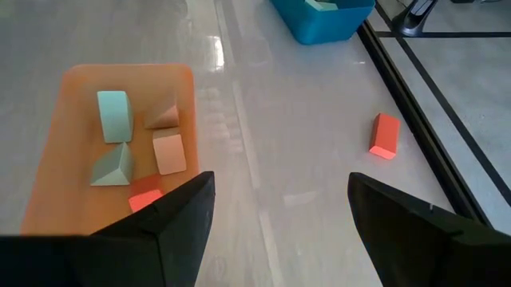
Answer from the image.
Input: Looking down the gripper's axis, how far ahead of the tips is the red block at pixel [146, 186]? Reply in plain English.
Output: Roughly 12.9 centimetres ahead of the tips.
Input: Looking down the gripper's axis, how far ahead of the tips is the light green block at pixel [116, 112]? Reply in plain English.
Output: Roughly 18.6 centimetres ahead of the tips.
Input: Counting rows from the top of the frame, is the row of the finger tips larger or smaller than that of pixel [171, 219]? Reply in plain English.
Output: The row number is smaller for the finger tips.
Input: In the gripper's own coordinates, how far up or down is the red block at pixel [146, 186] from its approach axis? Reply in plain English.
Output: Move the gripper 7.4 centimetres down.
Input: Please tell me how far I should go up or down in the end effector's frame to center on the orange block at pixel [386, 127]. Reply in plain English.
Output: You'd move 4.6 centimetres down.
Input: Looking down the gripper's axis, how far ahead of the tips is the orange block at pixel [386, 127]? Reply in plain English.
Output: Roughly 24.0 centimetres ahead of the tips.
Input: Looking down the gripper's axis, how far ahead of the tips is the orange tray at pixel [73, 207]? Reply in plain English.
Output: Roughly 11.6 centimetres ahead of the tips.
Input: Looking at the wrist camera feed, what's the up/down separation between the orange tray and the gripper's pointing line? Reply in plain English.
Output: You need 8.9 centimetres down.
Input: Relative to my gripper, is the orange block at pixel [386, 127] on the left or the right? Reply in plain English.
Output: Going by the photo, right.
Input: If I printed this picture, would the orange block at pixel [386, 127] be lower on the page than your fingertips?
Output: No.
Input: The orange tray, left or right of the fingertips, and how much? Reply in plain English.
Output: It's 18.5 centimetres left.
